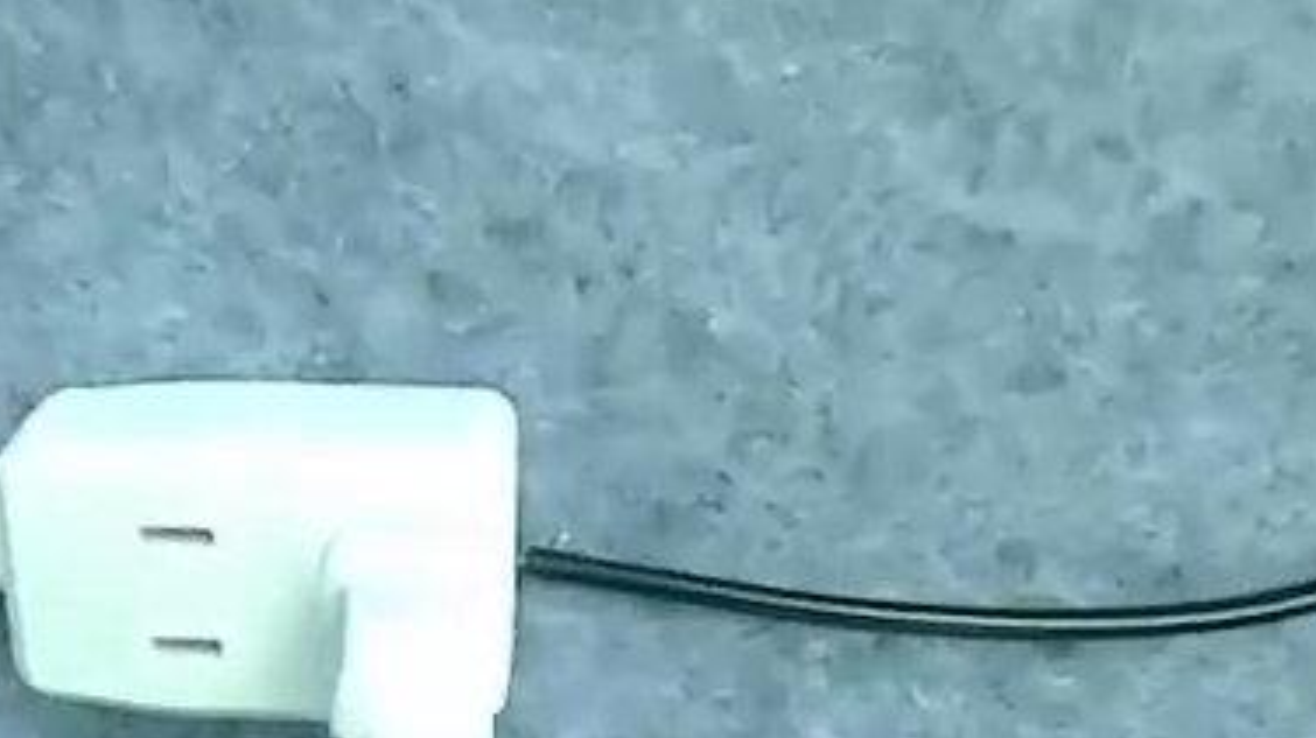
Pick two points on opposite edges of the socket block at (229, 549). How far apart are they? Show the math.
Real span ≈ 3.2 cm
Opposite edges: (229, 382), (229, 715)
Span in the image = 715 − 382 = 333 px
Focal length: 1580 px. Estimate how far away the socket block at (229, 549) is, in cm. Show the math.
Distance = focal length × real span / span in the image = 1580 × 3.2 / 333 = 15.2 cm
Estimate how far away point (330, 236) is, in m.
0.155
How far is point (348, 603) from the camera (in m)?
0.140
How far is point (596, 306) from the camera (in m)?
0.157
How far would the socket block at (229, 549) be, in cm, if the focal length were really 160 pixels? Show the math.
Distance = focal length × real span / span in the image = 160 × 3.2 / 333 = 1.5 cm
